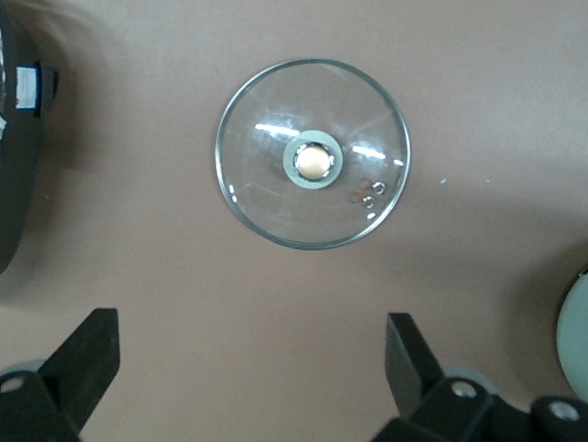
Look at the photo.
Does the lid at (313, 153) fit in 30 cm of space side to side?
a: Yes
b: No
Answer: a
